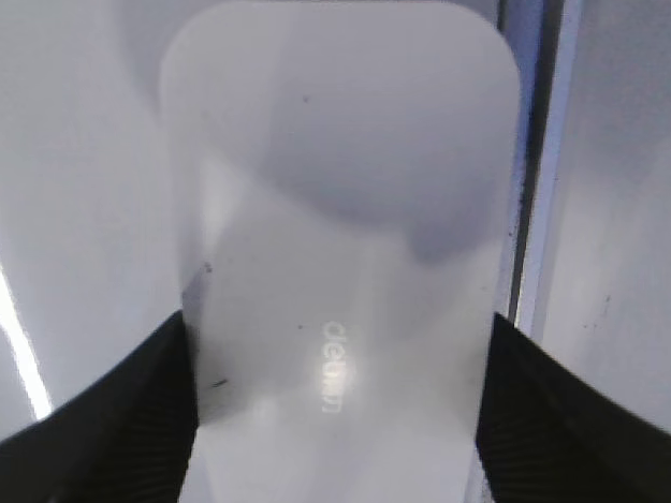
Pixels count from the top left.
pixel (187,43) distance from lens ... 8.7 centimetres.
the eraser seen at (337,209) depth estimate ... 9.5 centimetres.
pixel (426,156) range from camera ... 9.1 centimetres.
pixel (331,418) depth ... 11.3 centimetres.
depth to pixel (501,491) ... 9.9 centimetres.
